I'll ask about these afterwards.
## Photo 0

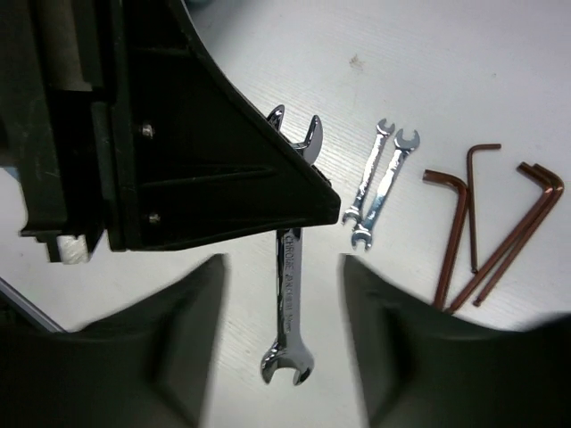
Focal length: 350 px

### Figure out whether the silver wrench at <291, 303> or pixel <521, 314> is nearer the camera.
silver wrench at <291, 303>

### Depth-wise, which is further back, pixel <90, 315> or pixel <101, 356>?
pixel <90, 315>

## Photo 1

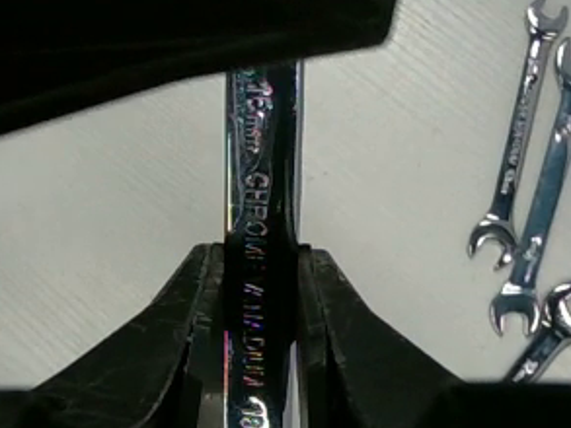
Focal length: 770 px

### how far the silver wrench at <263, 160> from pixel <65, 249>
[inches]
10.0

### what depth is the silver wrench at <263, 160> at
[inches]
5.2

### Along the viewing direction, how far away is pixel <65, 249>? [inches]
14.4

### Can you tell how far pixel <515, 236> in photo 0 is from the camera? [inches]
12.7

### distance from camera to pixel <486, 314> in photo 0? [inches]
12.7

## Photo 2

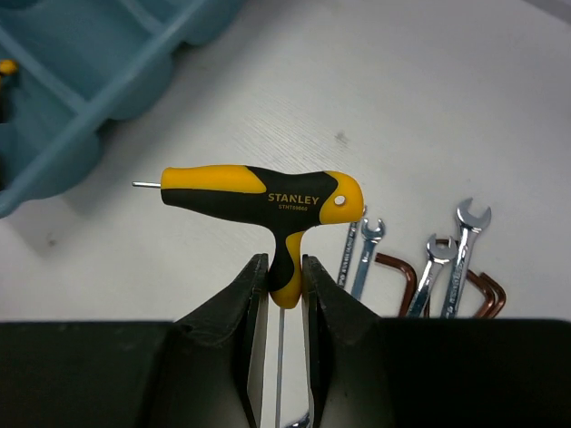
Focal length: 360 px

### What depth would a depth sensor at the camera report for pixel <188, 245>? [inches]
15.5

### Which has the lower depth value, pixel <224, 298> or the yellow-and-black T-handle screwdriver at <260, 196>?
pixel <224, 298>

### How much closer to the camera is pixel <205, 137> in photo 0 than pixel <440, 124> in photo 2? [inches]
10.8

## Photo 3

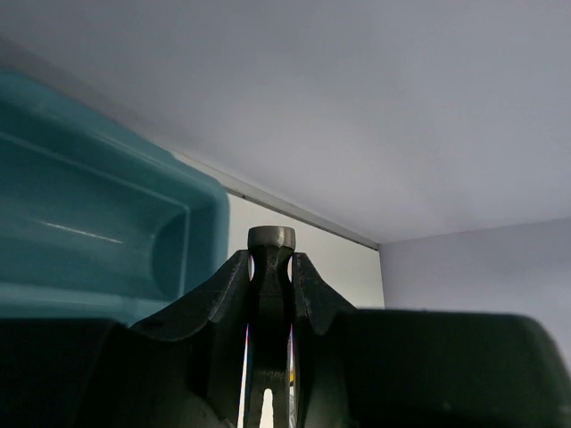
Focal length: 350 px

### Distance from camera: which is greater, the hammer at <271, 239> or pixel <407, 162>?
pixel <407, 162>

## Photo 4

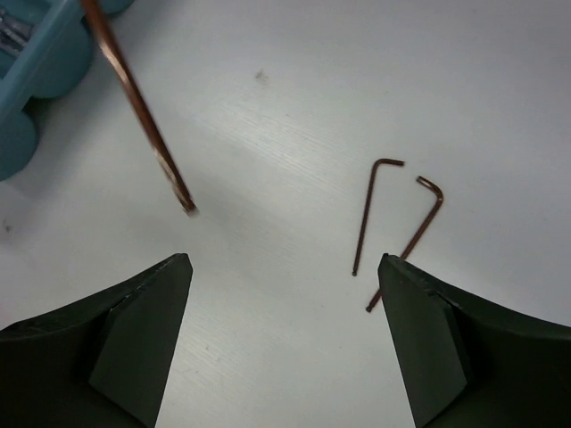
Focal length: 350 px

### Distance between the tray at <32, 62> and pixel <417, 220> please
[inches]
16.2

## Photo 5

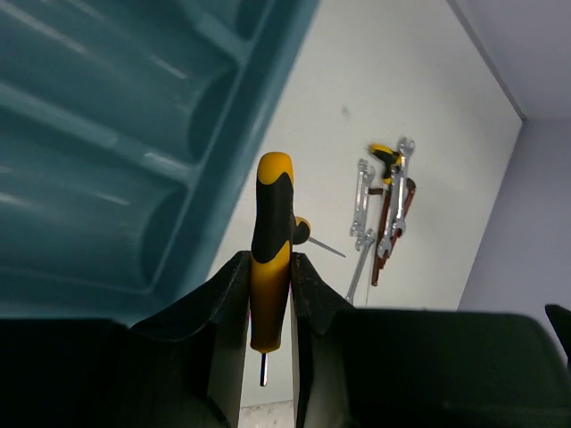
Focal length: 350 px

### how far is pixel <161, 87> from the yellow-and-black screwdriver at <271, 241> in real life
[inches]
9.8

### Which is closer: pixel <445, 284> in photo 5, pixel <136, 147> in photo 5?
pixel <136, 147> in photo 5

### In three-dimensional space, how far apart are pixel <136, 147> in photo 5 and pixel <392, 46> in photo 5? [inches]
16.2

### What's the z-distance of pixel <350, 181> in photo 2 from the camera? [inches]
5.1

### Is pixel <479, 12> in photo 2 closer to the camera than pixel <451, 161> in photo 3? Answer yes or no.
yes

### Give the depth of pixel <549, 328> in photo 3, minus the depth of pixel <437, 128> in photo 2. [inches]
17.9

